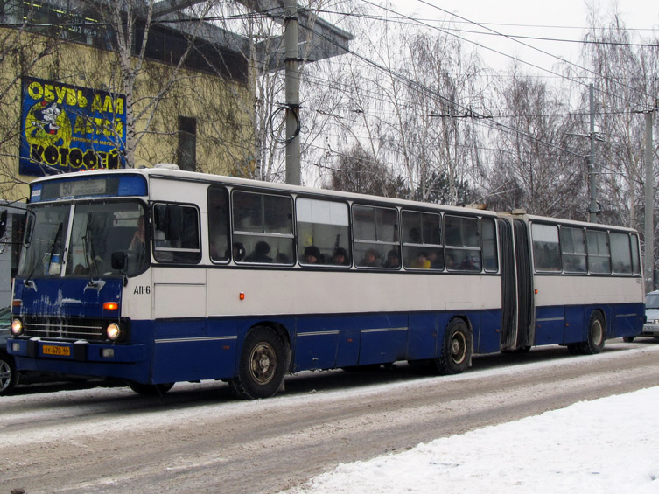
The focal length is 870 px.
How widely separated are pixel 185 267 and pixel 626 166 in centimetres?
3667

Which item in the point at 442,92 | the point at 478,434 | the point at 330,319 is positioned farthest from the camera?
the point at 442,92

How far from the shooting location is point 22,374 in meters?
13.8

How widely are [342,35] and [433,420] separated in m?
20.5

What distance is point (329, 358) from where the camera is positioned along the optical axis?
45.6 ft

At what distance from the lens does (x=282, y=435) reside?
31.4 feet

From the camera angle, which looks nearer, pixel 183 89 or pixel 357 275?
pixel 357 275

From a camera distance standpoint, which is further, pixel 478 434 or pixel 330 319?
pixel 330 319

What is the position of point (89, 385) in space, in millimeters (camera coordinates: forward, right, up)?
(14786, -4059, -2337)

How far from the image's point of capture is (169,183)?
37.3ft

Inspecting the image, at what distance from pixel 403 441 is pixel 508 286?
1001 centimetres

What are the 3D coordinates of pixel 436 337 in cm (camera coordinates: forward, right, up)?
(1636, 199, -169)

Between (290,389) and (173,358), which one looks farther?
(290,389)

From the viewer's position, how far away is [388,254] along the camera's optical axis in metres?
15.2

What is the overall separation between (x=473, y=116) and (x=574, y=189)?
1887 centimetres

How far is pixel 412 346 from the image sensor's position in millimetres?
15749

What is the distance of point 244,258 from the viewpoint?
485 inches

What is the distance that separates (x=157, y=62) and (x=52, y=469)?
62.8 ft

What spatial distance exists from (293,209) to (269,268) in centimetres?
107

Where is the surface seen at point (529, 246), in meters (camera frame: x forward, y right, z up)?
(19.53, 4.47, 0.02)

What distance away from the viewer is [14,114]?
81.4ft

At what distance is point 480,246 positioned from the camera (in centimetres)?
1788

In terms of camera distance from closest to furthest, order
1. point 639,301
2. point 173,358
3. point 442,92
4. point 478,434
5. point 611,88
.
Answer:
point 478,434, point 173,358, point 639,301, point 442,92, point 611,88
